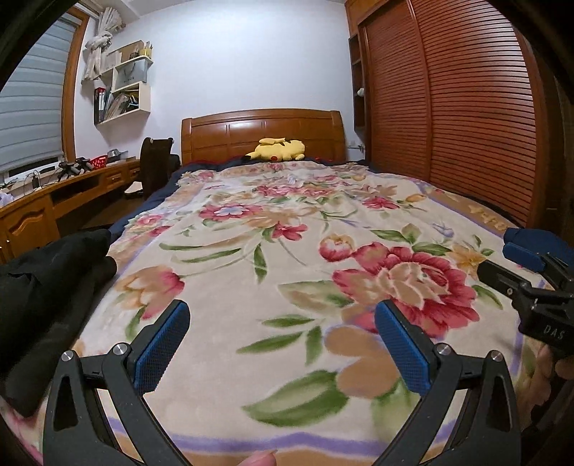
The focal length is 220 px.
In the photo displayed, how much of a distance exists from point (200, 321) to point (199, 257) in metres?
0.187

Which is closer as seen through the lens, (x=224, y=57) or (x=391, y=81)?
(x=391, y=81)

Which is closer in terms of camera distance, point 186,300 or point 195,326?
point 195,326

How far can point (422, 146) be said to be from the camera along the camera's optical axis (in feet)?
3.214

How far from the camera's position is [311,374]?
7.77 inches

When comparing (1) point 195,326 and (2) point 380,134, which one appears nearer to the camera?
(1) point 195,326

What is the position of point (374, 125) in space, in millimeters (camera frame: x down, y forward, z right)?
(-898, 1436, 719)

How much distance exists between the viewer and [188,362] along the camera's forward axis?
0.209 meters

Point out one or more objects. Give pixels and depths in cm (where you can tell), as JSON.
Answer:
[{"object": "dark garment", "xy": [40, 298]}, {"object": "headboard", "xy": [262, 129], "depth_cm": 165.8}, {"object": "yellow plush toy", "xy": [278, 150], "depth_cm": 154.7}, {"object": "floral blanket", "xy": [287, 251], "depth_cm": 45.1}]

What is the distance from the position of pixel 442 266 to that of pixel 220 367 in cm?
40.9

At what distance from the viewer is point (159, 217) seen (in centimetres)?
70.4

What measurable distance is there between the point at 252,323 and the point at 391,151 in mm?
1480

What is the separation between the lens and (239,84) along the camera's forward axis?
1557 mm

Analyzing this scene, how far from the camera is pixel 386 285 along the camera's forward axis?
1.072 feet

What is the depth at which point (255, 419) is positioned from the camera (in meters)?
0.151

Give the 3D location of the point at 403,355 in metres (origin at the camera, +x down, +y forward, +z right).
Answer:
(0.050, 0.077, 0.053)

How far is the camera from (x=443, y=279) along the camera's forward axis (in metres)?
0.311

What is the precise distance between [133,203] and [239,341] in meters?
1.342
